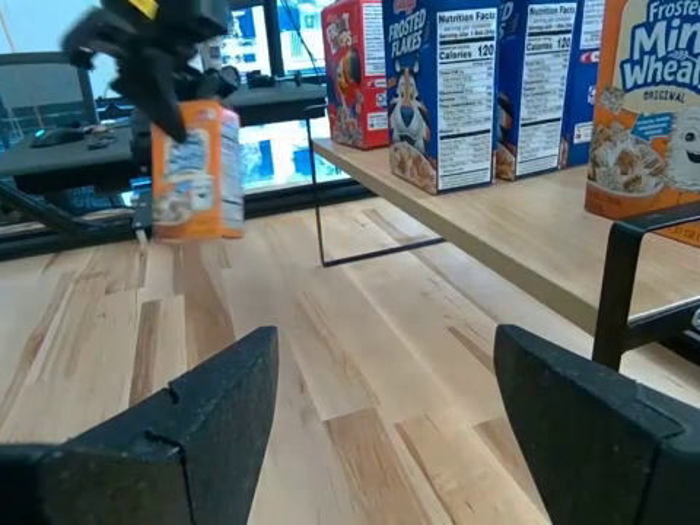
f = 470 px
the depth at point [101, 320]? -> 48.1 cm
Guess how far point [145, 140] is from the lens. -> 63.7 cm
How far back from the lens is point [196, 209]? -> 43.0 cm
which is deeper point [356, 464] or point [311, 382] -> point [311, 382]
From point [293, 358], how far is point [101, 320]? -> 22.6 cm
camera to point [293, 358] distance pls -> 39.8 cm
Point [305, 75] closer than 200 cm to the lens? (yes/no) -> yes
